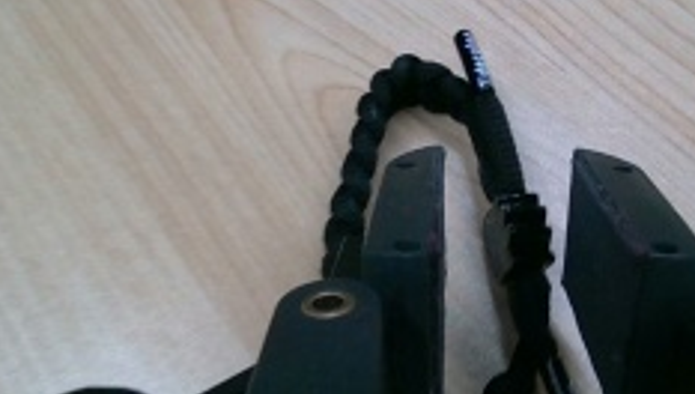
Estimate how far from the lens point (296,37) is. (Unit: centimeters) Approx. 16.2 cm.
Could you estimate how far point (693,10) is from the camera in centimeters? Approx. 14.7 cm.
ok so point (43,102) and point (180,207), which one is further away from the camera in this shot Point (43,102).
Give me the range from the camera to point (22,237). (Unit: centimeters) Approx. 14.4 cm.
What's the camera depth reading for point (4,362) in centimeters? Approx. 12.9 cm.
Camera-to-point (177,105) range in centimeters? Approx. 15.6 cm.
